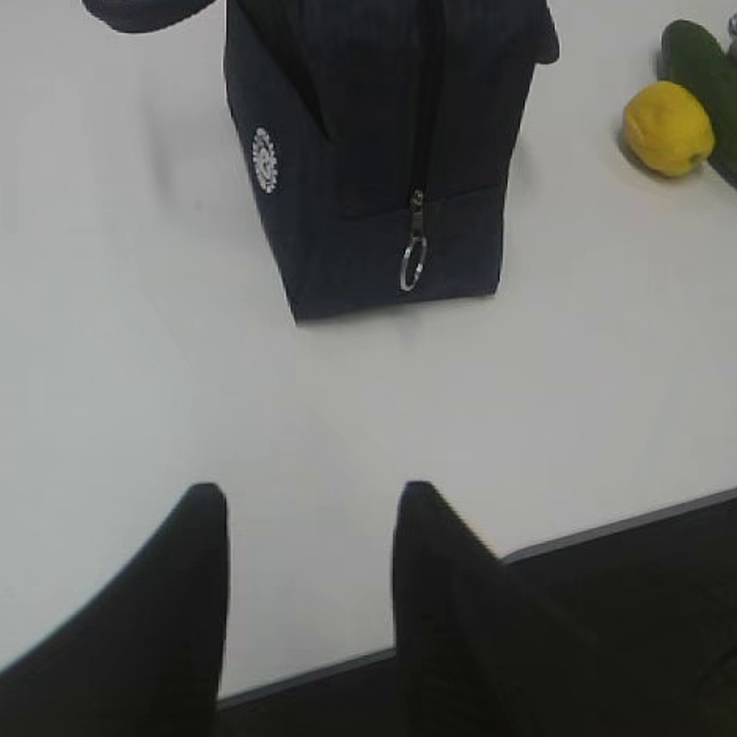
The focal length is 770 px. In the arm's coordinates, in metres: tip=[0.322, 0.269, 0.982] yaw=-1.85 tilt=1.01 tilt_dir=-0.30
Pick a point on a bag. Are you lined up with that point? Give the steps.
Bag: at (374, 140)
Going straight down, the gripper lands: below the image
Gap right in the image ≈ 0.032 m
Gap up in the image ≈ 0.218 m
Image right, in the arm's axes = (cos(yaw), sin(yaw)) = (cos(-1.85), sin(-1.85)) = (-0.276, -0.961)
Image up, in the arm's axes = (-sin(yaw), cos(yaw)) = (0.961, -0.276)
Move = gap right × image right + gap up × image up = 0.032 × (-0.276, -0.961) + 0.218 × (0.961, -0.276) = (0.201, -0.091) m
Target = tip + move = (0.322, 0.269) + (0.201, -0.091) = (0.523, 0.178) m
Distance to move = √(0.201² + (-0.091)²) = 0.221 m
Lined up (within 0.02 m)? 0.221 ≥ 0.02, so no
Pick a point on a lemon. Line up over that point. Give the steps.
Lemon: at (668, 128)
Going straight down, the gripper lands: below the image
Gap right in the image ≈ 0.226 m
Gap up in the image ≈ 0.340 m
Image right, in the arm's axes = (cos(yaw), sin(yaw)) = (cos(-1.85), sin(-1.85)) = (-0.276, -0.961)
Image up, in the arm's axes = (-sin(yaw), cos(yaw)) = (0.961, -0.276)
Move = gap right × image right + gap up × image up = 0.226 × (-0.276, -0.961) + 0.340 × (0.961, -0.276) = (0.264, -0.311) m
Target = tip + move = (0.322, 0.269) + (0.264, -0.311) = (0.586, -0.042) m
Distance to move = √(0.264² + (-0.311)²) = 0.408 m
Lined up before moving (within 0.02 m)? 0.408 ≥ 0.02, so no
